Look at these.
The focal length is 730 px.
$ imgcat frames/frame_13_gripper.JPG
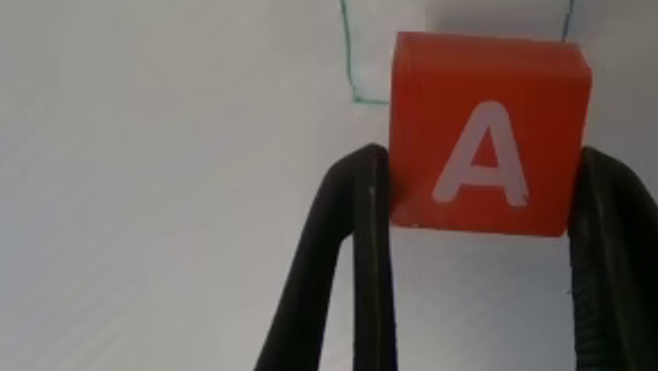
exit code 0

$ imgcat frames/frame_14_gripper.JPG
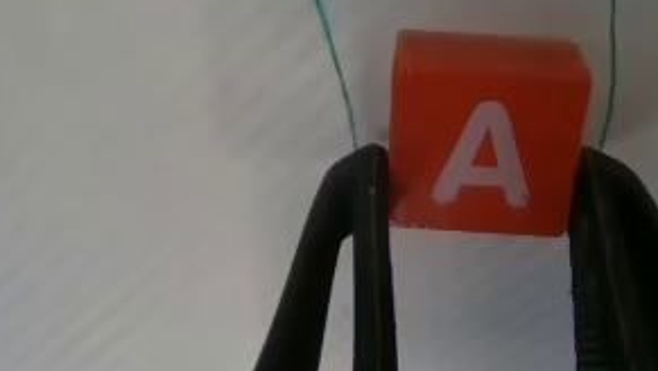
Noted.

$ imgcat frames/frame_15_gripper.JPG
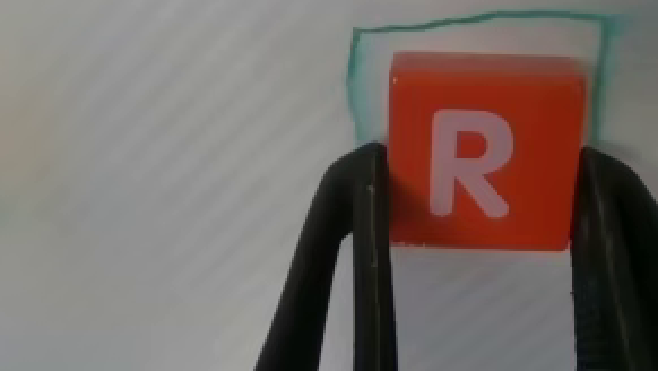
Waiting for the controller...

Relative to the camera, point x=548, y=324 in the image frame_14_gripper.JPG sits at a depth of 14 cm.
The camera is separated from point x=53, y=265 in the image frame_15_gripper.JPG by 15 cm.
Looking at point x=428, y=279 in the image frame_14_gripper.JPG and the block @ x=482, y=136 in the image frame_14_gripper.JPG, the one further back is point x=428, y=279 in the image frame_14_gripper.JPG.
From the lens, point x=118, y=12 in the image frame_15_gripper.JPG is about 13 cm away.
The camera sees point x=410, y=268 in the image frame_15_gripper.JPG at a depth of 14 cm.
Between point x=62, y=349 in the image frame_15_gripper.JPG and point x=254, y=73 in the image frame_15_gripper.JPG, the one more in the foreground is point x=254, y=73 in the image frame_15_gripper.JPG.
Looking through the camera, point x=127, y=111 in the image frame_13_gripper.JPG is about 16 cm away.
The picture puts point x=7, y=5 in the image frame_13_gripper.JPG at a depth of 16 cm.
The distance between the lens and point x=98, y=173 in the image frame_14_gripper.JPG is 14 cm.
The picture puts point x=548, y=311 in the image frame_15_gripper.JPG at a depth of 14 cm.
